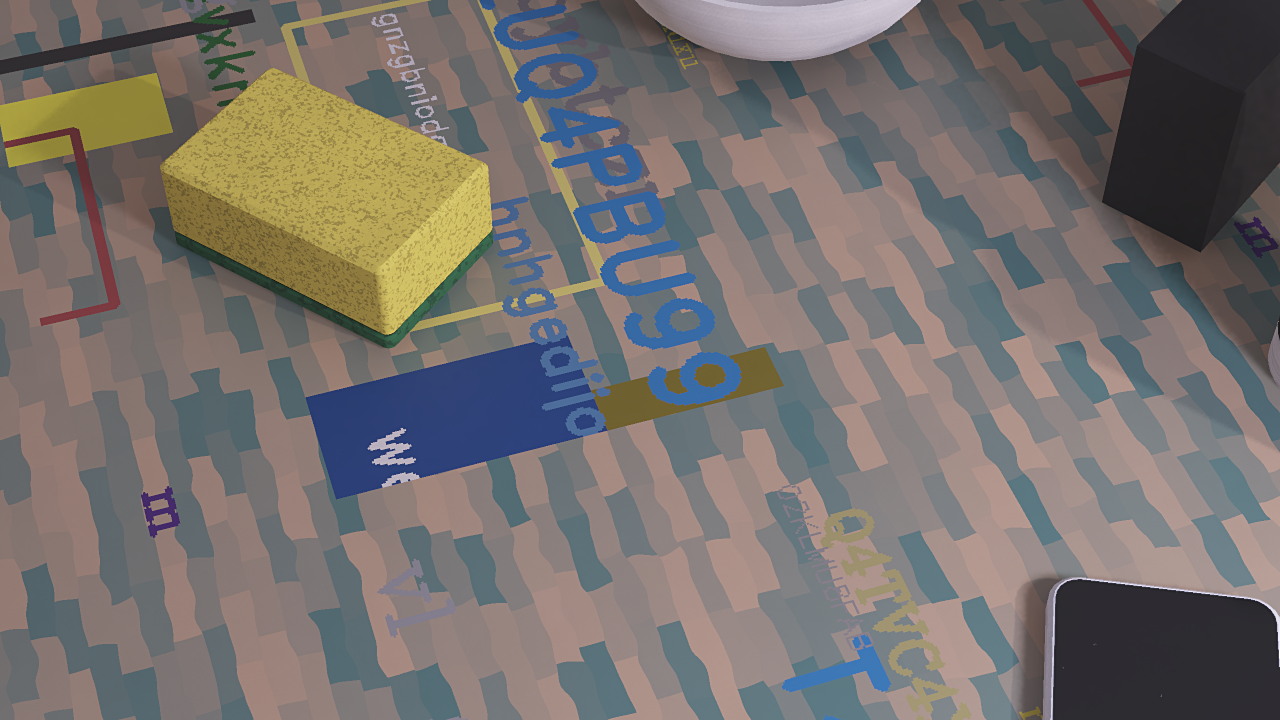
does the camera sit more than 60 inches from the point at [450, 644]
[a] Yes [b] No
b
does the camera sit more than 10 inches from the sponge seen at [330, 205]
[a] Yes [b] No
a
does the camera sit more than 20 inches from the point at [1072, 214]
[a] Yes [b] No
a
